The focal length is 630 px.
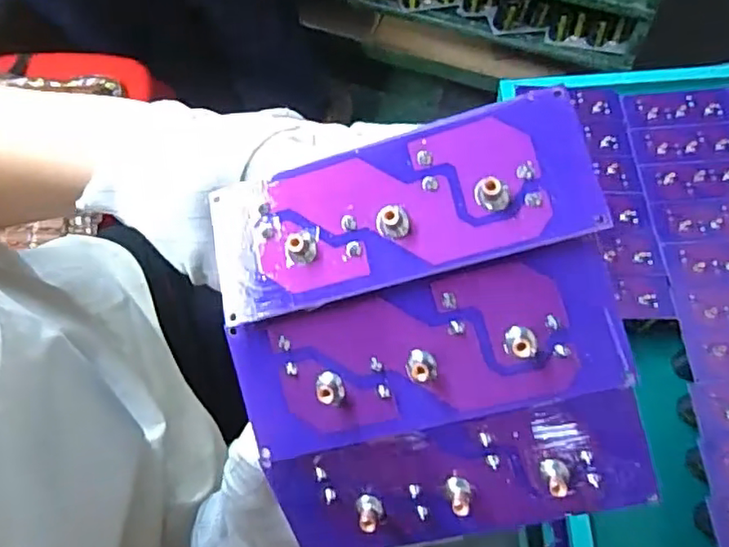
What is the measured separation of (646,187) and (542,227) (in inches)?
25.02

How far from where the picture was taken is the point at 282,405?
23.8cm

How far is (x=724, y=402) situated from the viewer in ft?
2.165

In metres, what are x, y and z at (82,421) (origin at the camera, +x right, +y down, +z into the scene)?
(-0.125, 0.065, 0.281)

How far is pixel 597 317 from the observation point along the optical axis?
0.698ft

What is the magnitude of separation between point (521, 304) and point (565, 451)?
55mm

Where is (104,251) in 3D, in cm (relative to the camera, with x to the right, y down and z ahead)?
(-18.9, -1.7, 45.7)

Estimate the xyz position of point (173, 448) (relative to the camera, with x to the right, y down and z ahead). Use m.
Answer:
(-0.115, 0.105, 0.384)

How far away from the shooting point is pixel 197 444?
0.398 metres

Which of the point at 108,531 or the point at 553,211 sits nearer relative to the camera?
the point at 553,211

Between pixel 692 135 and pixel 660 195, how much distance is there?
10.2cm

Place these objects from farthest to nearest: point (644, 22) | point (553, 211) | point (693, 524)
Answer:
point (644, 22)
point (693, 524)
point (553, 211)

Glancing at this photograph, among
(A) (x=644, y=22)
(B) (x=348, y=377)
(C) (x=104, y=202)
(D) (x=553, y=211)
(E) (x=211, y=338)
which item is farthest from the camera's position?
(A) (x=644, y=22)

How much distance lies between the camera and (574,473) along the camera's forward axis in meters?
0.228

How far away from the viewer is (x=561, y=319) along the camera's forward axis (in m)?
0.216

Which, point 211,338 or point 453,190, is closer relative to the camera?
point 453,190

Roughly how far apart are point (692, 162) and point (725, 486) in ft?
1.253

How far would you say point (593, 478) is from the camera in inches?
9.03

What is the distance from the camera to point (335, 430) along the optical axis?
235 millimetres

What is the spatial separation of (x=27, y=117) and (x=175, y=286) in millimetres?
181

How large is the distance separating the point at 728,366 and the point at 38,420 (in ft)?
2.180

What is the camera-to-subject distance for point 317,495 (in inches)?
9.74
